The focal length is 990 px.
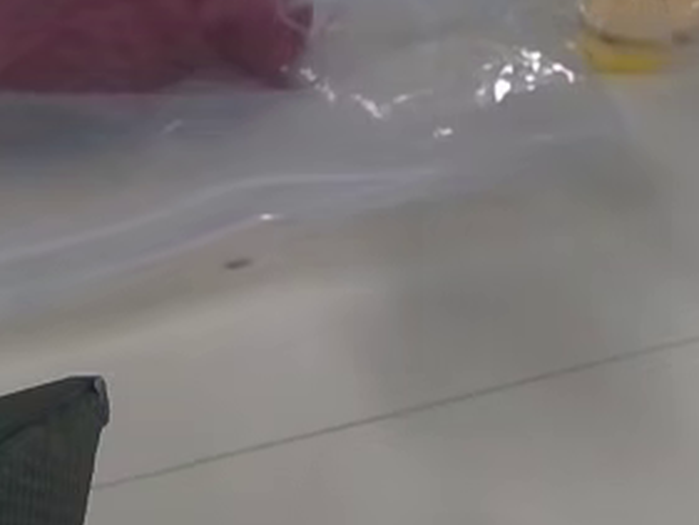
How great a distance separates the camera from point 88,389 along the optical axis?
0.315ft

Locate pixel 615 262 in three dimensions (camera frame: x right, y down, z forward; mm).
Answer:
(85, 0, 314)

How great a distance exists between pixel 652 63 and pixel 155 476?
331mm

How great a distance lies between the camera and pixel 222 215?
33.3cm

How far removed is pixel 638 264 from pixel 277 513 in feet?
0.50

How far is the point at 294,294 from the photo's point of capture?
11.82 inches

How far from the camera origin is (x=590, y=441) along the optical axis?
24.1 centimetres

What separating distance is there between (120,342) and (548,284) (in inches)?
5.10

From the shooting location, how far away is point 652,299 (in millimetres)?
295

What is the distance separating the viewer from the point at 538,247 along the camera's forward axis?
0.32m

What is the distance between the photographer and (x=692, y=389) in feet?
0.84

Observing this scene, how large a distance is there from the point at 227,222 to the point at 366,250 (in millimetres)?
48

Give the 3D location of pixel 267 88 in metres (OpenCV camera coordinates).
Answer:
(-0.031, -0.066, 0.379)

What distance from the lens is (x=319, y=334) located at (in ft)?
0.93

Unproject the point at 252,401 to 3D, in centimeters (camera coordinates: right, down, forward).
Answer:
(-2.5, 3.7, 25.8)

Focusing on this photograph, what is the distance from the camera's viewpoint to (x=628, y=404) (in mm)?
253
